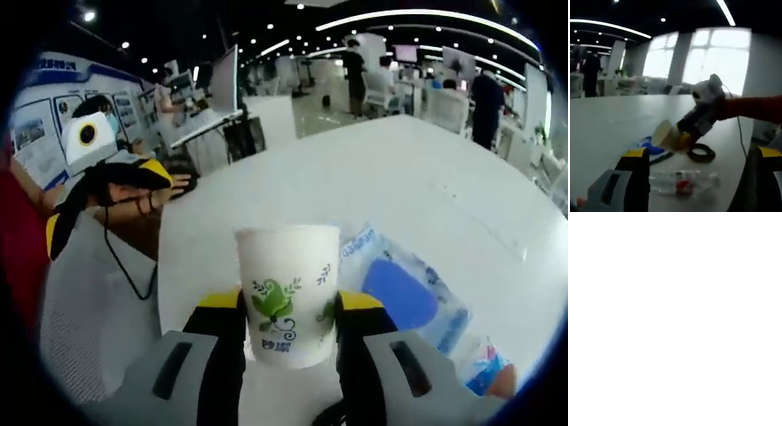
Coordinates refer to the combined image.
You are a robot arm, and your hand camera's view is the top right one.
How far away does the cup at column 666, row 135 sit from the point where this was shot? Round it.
Its depth is about 22 centimeters.
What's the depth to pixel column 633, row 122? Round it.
The depth is 56 centimeters.
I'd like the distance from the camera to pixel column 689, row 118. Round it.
Its depth is about 29 centimeters.
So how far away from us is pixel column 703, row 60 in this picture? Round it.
269 centimeters or so.
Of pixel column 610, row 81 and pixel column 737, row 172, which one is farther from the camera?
I think pixel column 610, row 81.
